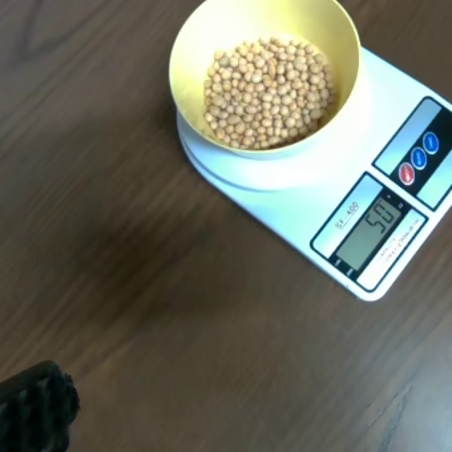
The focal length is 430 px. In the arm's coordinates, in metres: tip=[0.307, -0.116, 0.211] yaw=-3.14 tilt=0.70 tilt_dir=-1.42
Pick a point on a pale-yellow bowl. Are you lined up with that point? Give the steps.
Pale-yellow bowl: at (226, 21)
Where the gripper would land if lowered straight down: (314, 360)
Offset right in the picture ≈ -0.054 m
Offset up in the picture ≈ 0.223 m
Picture right, in the arm's axes = (cos(yaw), sin(yaw)) = (cos(-3.14), sin(-3.14)) = (-1.000, -0.002)
Picture up, in the arm's axes = (-sin(yaw), cos(yaw)) = (0.002, -1.000)
Move = offset right × picture right + offset up × picture up = -0.054 × (-1.000, -0.002) + 0.223 × (0.002, -1.000) = (0.054, -0.223) m
New position = tip + move = (0.307, -0.116) + (0.054, -0.223) = (0.361, -0.339) m
Distance to move = √(0.054² + (-0.223)²) = 0.229 m
Lined up (within 0.02 m)? 0.229 ≥ 0.02, so no
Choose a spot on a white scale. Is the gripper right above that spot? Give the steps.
White scale: at (356, 197)
Where the gripper would land if lowered straight down: (314, 360)
Offset right in the picture ≈ 0.032 m
Offset up in the picture ≈ 0.112 m
Picture right, in the arm's axes = (cos(yaw), sin(yaw)) = (cos(-3.14), sin(-3.14)) = (-1.000, -0.002)
Picture up, in the arm's axes = (-sin(yaw), cos(yaw)) = (0.002, -1.000)
Move = offset right × picture right + offset up × picture up = 0.032 × (-1.000, -0.002) + 0.112 × (0.002, -1.000) = (-0.032, -0.112) m
New position = tip + move = (0.307, -0.116) + (-0.032, -0.112) = (0.275, -0.228) m
Distance to move = √((-0.032)² + (-0.112)²) = 0.116 m
Lined up (within 0.02 m)? 0.116 ≥ 0.02, so no
